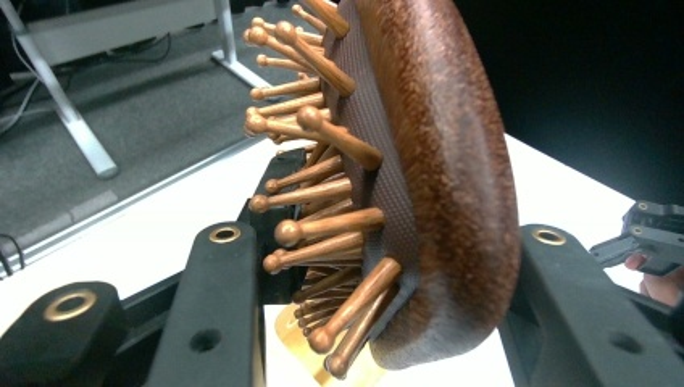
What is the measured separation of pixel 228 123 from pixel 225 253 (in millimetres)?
1532

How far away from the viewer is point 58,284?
35.3 cm

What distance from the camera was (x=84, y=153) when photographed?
1260 mm

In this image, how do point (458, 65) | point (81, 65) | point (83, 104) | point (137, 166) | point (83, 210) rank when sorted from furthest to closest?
point (81, 65) > point (83, 104) > point (137, 166) > point (83, 210) > point (458, 65)

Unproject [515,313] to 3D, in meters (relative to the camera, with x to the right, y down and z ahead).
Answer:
(0.037, 0.026, 0.075)

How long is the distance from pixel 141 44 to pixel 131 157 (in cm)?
86.7

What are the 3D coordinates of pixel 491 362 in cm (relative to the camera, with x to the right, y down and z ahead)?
(14.0, 15.8, 32.6)

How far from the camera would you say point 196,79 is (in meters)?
1.683

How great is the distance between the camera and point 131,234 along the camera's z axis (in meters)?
0.397

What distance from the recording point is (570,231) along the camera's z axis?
1.442ft

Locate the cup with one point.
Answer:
(323, 355)

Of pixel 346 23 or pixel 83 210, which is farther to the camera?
pixel 83 210

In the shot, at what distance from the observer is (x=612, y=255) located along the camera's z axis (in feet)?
0.783

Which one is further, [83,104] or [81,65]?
[81,65]

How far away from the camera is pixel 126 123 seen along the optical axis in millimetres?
1434

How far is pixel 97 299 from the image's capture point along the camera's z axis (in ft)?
0.201

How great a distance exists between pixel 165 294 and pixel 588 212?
535 millimetres

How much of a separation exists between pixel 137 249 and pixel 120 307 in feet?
1.223

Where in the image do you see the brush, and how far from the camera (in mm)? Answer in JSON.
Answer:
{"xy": [420, 176], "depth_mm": 58}
